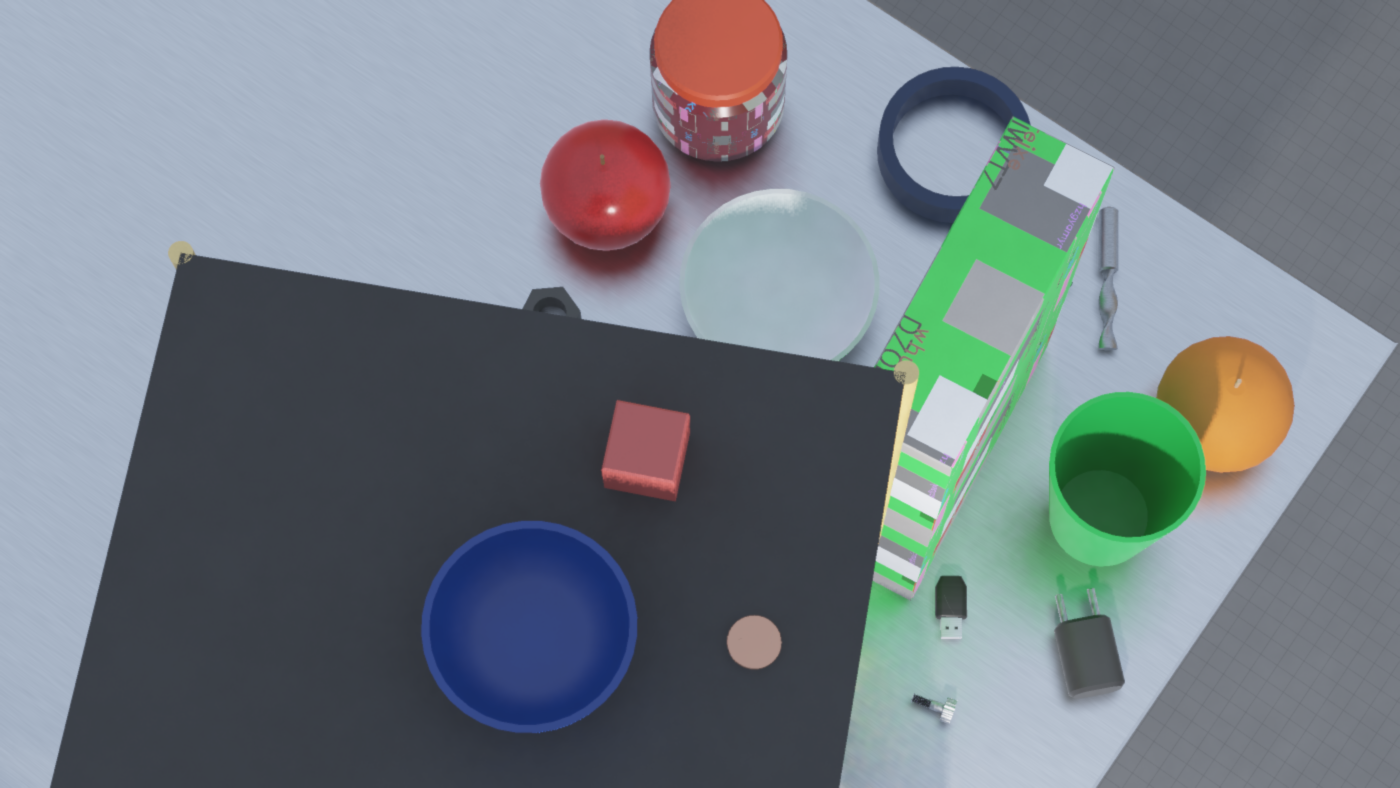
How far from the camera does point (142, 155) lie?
168.2cm

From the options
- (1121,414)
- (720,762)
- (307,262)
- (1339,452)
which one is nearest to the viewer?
(720,762)

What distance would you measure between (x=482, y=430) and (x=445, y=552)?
52mm

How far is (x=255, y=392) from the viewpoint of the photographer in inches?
43.36

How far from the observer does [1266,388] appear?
61.44 inches

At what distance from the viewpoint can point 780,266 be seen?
1.654 metres

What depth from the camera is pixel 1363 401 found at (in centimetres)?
236.6

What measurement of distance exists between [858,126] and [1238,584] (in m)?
0.800

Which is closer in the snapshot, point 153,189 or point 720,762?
point 720,762

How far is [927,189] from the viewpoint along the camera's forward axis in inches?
64.81

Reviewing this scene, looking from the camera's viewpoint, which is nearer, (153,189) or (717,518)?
(717,518)

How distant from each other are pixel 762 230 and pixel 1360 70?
994 millimetres

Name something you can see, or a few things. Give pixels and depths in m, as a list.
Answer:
- box (982,332): 1.336 m
- jar (718,76): 1.591 m

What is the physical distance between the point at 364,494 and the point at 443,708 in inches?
3.64

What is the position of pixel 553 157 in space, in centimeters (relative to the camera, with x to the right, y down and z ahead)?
(-8.7, -14.0, 161.6)

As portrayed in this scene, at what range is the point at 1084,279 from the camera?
5.428ft

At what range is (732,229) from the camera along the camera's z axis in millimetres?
1647

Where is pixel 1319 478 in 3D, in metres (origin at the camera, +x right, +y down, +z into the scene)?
(0.531, 0.072, 2.347)
